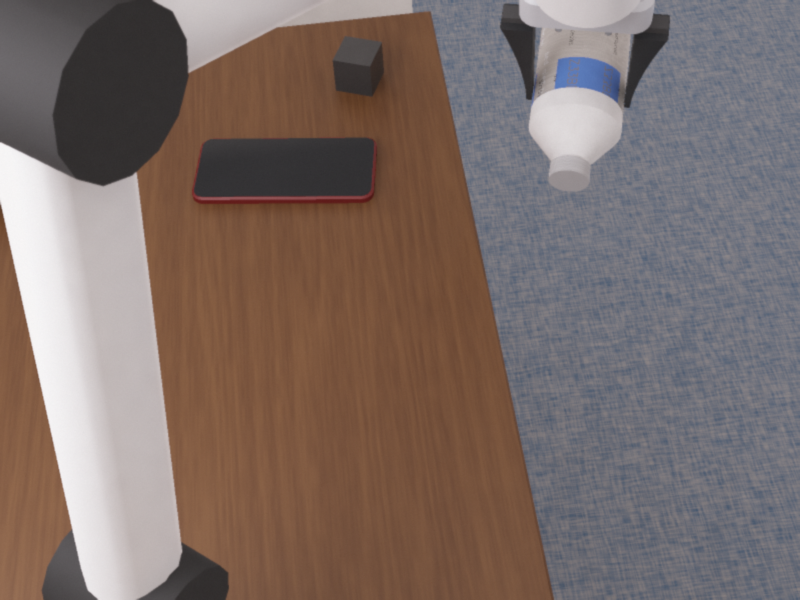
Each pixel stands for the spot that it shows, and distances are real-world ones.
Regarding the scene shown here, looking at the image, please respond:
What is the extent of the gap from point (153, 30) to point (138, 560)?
0.889ft

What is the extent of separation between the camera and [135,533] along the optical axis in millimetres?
537

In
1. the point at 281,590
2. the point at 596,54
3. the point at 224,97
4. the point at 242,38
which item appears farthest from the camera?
the point at 224,97

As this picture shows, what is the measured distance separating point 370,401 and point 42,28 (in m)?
0.527

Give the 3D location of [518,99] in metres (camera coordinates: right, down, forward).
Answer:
(0.219, -0.370, 2.172)

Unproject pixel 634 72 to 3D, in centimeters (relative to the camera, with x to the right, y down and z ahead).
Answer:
(16.8, -16.3, 84.6)

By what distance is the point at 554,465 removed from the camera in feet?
5.504

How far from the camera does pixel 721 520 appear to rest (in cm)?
161.1

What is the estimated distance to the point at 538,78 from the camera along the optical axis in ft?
2.941

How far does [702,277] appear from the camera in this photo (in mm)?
1884

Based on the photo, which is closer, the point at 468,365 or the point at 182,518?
the point at 182,518

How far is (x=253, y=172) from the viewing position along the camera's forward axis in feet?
3.284

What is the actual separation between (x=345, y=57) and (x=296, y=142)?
0.094 meters

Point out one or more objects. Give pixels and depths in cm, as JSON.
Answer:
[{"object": "bottle", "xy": [578, 101], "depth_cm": 86.1}, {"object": "cube", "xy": [358, 66], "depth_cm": 104.5}]

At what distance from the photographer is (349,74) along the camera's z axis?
1.055 metres

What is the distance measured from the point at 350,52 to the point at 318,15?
0.475m

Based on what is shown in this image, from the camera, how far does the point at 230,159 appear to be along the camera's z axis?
101.2 cm

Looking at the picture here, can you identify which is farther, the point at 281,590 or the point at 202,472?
the point at 202,472
